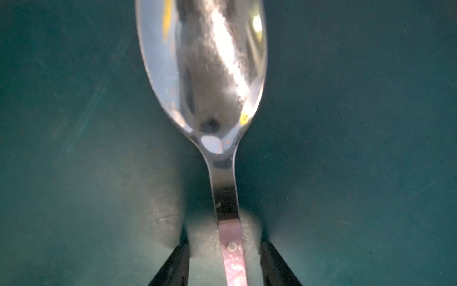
Distance from the claw tips to the spoon at [211, 41] is estimated at 9.6 cm.
